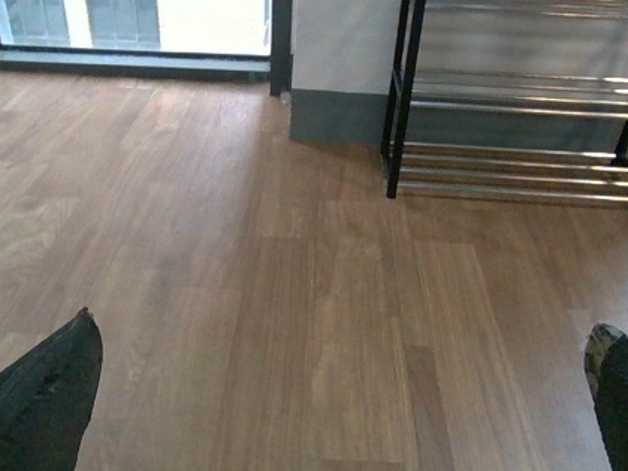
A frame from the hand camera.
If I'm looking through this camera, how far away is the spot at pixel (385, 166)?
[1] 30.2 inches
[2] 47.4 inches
2
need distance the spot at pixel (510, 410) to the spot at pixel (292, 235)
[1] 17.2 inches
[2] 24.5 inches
1
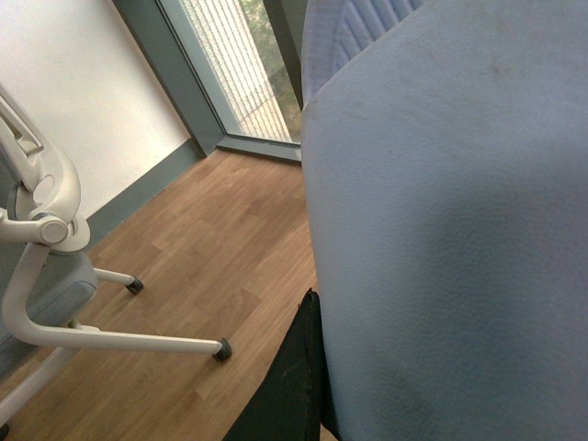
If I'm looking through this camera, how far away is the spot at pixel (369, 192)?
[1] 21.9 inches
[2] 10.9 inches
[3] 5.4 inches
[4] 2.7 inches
4
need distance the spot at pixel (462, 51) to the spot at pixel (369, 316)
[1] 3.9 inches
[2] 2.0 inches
2
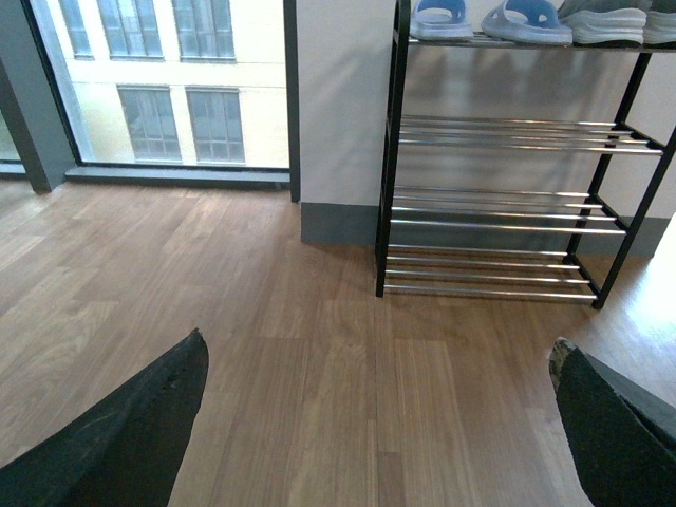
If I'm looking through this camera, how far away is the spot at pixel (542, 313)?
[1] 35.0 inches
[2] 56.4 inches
1
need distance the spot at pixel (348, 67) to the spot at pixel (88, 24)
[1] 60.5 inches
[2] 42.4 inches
2
